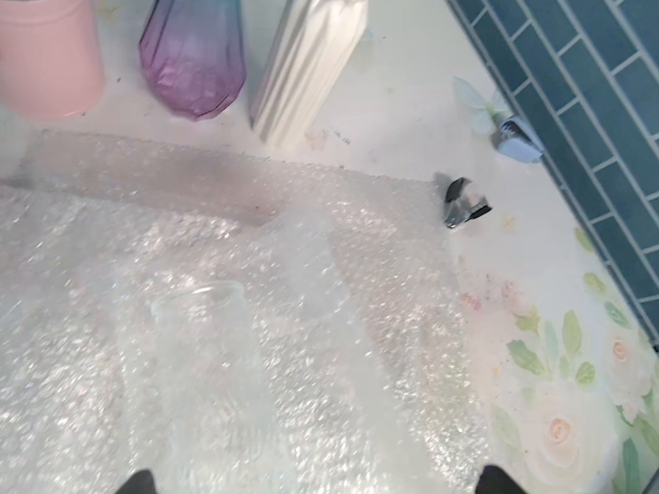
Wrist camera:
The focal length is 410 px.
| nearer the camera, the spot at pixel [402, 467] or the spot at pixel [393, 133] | spot at pixel [402, 467] |
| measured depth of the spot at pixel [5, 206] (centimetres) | 29.5 |
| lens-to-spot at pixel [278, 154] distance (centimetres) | 39.9 |
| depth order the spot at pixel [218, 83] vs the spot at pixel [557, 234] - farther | spot at pixel [557, 234] |
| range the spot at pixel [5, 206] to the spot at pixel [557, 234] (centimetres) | 59.1 |
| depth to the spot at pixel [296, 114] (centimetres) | 35.6 |
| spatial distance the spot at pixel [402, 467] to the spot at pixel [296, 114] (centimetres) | 30.2 |
